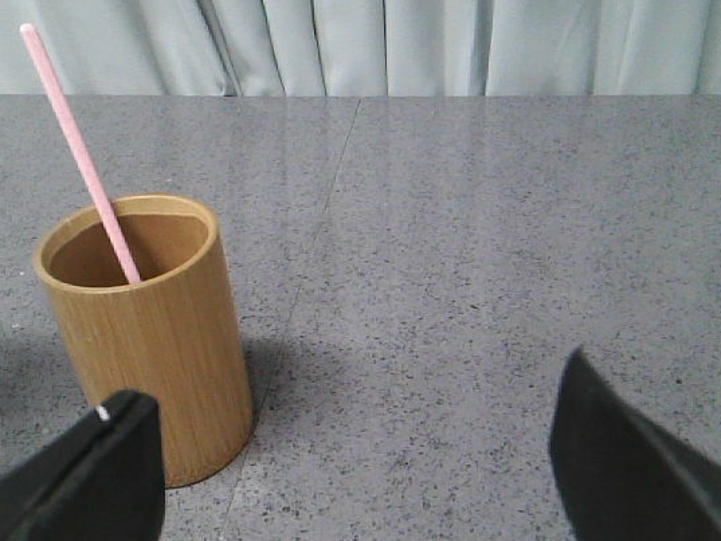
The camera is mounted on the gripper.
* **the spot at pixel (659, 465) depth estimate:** 85 millimeters.
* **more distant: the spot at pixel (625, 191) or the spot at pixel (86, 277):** The spot at pixel (625, 191).
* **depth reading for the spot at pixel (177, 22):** 732 millimeters.
